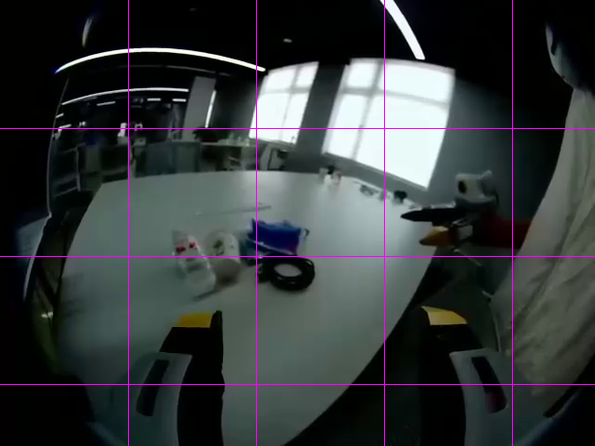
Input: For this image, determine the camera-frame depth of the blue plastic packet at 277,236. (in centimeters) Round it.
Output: 48 cm.
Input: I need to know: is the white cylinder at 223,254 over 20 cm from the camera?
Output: Yes.
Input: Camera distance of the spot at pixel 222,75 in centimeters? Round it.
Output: 363 cm.
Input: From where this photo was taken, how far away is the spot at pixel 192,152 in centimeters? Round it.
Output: 115 cm.
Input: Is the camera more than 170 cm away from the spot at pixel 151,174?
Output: No.
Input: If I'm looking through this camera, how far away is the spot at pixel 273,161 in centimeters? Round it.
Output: 315 cm.
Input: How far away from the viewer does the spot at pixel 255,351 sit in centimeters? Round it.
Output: 23 cm.
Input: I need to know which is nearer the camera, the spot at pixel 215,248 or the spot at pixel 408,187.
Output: The spot at pixel 215,248.
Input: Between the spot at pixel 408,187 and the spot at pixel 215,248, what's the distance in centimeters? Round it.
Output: 243 cm.
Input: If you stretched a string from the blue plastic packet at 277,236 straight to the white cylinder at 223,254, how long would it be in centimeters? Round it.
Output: 17 cm.
